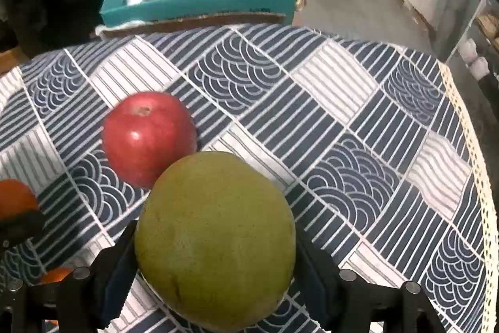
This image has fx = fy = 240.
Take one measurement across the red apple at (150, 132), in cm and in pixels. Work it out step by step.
True span ≈ 6.5 cm
Endpoints: (110, 165), (184, 106)
Span in the image = sqrt((184 - 110)^2 + (165 - 106)^2) = 95 px
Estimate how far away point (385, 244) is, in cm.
15.4
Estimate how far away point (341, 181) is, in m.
0.182
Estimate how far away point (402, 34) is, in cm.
82.1
